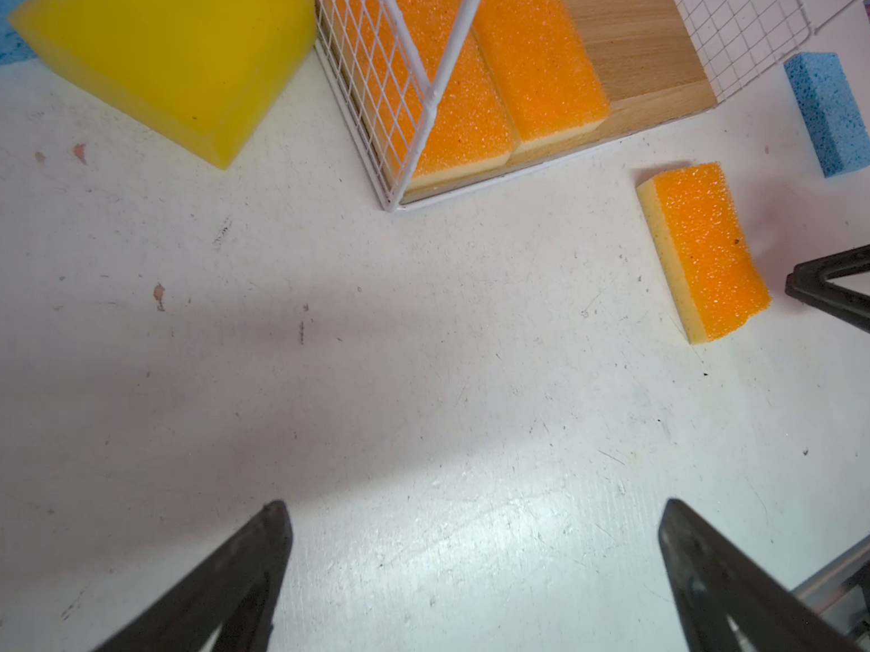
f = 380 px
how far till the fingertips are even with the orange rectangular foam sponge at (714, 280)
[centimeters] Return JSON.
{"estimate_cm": 18.1}
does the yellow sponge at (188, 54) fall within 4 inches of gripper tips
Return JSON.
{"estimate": false}
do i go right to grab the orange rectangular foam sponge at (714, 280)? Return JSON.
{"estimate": true}
